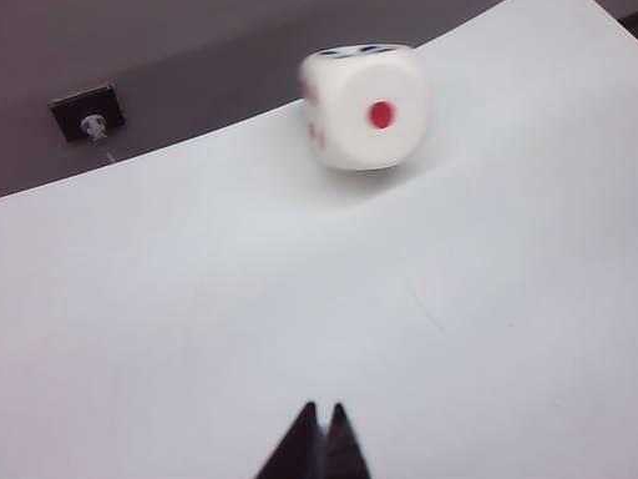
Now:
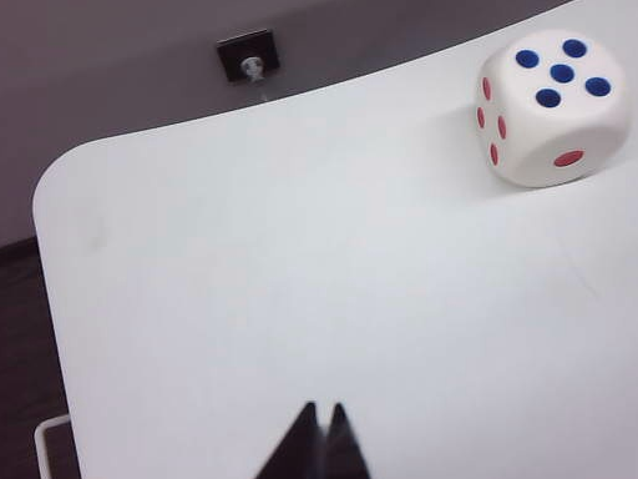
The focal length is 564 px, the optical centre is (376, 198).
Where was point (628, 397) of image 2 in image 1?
[468, 417]
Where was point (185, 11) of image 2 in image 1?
[10, 73]
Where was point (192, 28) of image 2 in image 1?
[20, 89]
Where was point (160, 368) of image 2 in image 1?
out of view
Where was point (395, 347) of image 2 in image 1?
[247, 405]
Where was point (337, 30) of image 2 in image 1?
[184, 85]
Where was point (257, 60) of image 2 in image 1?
[98, 118]
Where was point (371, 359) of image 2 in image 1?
[223, 422]
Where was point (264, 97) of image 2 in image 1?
[110, 157]
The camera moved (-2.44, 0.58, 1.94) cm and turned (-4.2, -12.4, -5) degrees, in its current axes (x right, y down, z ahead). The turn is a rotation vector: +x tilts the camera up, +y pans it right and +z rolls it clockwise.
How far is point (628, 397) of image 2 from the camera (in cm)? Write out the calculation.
Match in image 1: (468, 417)
Lens distortion: small
With the camera's turn undone = (468, 417) rotated by (4.2, 12.4, 5) degrees = (577, 394)
Parallax in x = 577 − 628 = -51 px
Pixels from centre = 577 − 376 = 201 px
Depth = (focal length × move right − pixels from centre × move ahead) ÷ parallax = (564 × (-2.44) − 201 × 1.94) ÷ (-51) = (-1376.16 − 389.94) ÷ (-51) = -1766.1 ÷ (-51) = 34.6 cm
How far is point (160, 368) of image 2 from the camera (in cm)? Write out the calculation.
Match in image 1: out of view, so can't triangulate
Estimated depth ≈ 36.8 cm
